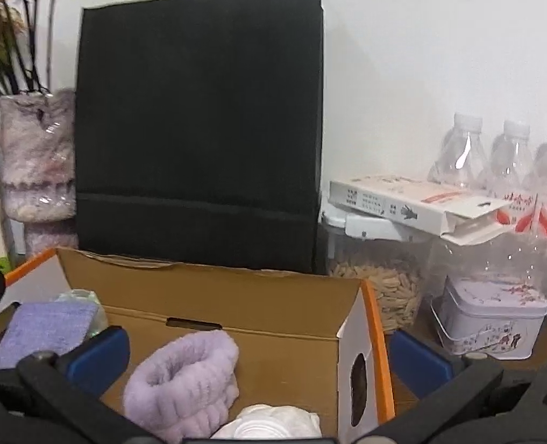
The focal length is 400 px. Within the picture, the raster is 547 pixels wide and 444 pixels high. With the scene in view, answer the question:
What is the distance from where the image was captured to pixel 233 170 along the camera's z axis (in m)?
0.35

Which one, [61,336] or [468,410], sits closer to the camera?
[468,410]

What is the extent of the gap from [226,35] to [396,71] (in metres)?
0.20

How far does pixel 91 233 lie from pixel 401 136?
1.179 ft

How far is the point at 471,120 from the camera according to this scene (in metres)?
0.38

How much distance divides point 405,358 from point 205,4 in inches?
12.93

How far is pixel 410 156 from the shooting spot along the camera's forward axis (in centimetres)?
43.6

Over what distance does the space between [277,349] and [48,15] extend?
52.4 centimetres

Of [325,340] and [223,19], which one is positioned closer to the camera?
[223,19]

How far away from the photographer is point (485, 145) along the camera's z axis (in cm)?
41.1

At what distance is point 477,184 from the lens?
0.39 meters

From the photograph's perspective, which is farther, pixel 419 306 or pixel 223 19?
pixel 419 306

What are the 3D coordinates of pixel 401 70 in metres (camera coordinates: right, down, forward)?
(0.143, -0.169, 0.408)

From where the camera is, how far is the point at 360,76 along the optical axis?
16.47 inches

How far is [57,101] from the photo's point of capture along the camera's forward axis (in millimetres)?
366

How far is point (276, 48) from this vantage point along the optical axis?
31.0cm

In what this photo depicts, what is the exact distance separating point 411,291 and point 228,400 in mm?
204

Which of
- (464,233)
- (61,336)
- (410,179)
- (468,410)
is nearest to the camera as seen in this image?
(468,410)

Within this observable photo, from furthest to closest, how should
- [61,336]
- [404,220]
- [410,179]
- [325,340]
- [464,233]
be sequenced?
[410,179] → [325,340] → [404,220] → [464,233] → [61,336]

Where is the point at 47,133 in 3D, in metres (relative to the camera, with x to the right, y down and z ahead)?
(-0.241, -0.097, 0.371)

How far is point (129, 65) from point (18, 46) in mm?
153

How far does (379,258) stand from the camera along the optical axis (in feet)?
1.19

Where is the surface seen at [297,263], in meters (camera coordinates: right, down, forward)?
(0.022, 0.038, 0.363)
